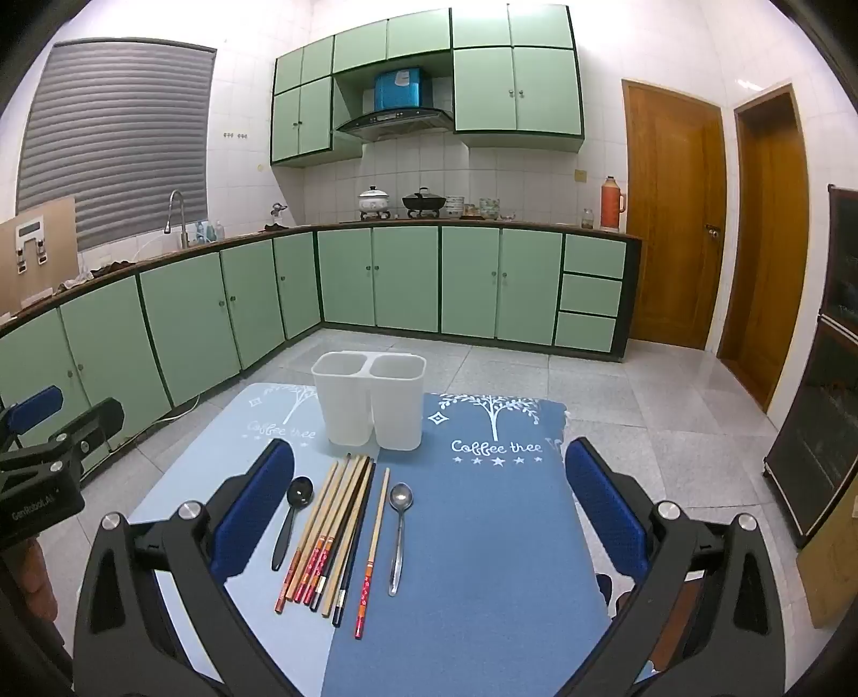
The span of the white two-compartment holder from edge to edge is 14 centimeters.
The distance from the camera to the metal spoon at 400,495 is 37 centimeters.
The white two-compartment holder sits 42 centimeters from the camera.
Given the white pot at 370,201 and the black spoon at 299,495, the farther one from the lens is the white pot.
